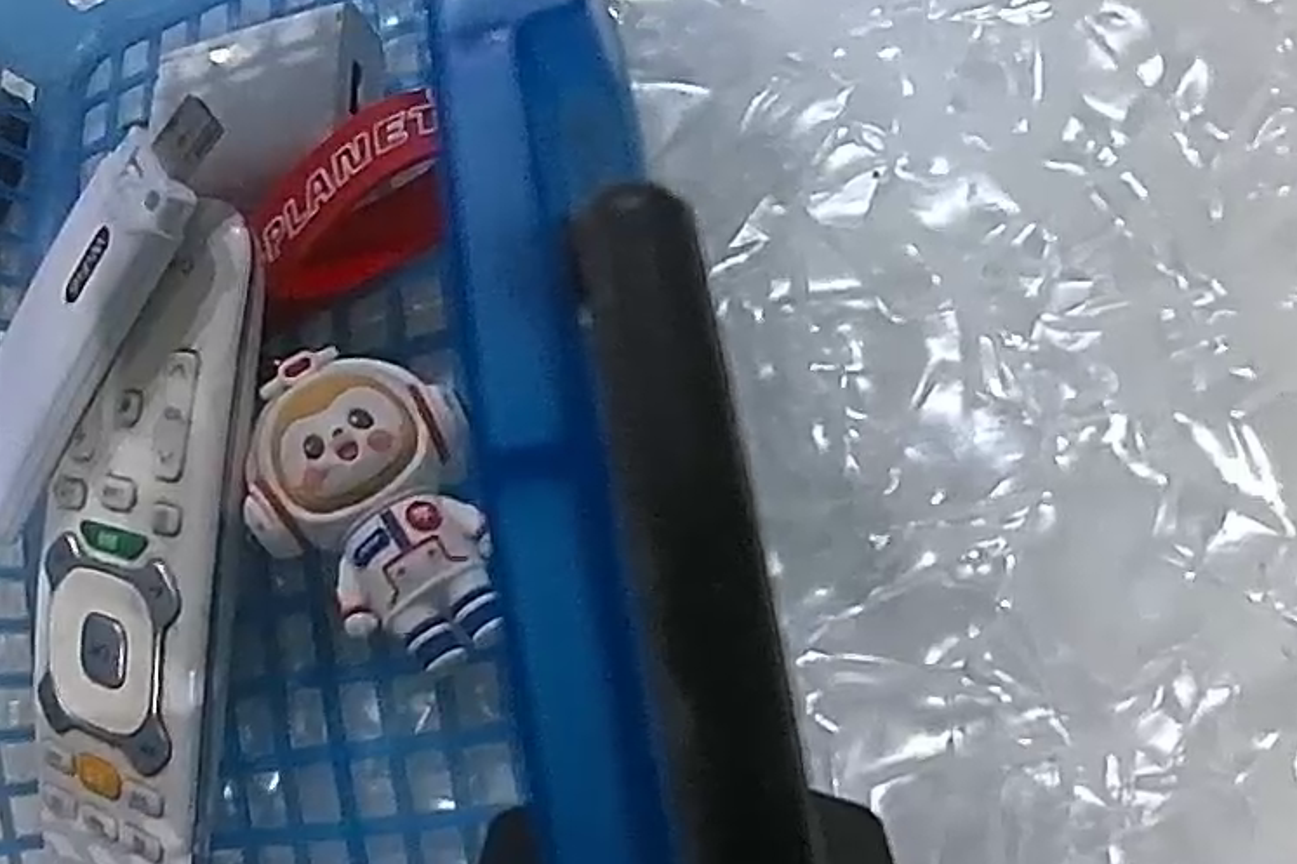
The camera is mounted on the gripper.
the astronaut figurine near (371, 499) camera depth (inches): 6.9
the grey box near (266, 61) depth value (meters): 0.197
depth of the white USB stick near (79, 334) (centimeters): 16.9
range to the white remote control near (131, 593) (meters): 0.176
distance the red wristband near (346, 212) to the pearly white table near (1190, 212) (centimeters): 16.1
